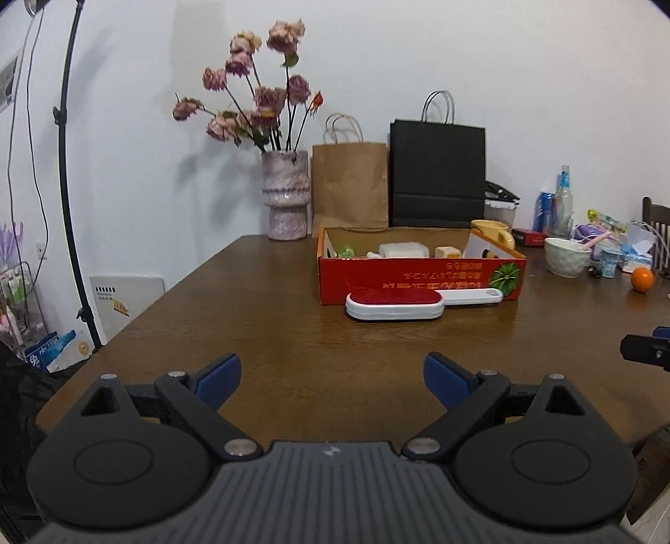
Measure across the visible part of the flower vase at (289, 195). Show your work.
Physical size ≈ 12.5 cm
Edges: (263, 195), (310, 195)
Apparent size = 310 − 263 = 47 px
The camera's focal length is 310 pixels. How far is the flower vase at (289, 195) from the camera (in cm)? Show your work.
Depth = focal length × physical size ÷ apparent size = 310 × 12.5 ÷ 47 = 82.4 cm
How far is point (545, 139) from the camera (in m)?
0.772
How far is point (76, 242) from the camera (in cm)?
99.8
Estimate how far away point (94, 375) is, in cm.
27.2
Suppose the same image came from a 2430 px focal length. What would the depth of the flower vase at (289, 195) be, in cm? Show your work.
Depth = focal length × physical size ÷ apparent size = 2430 × 12.5 ÷ 47 = 646.3 cm
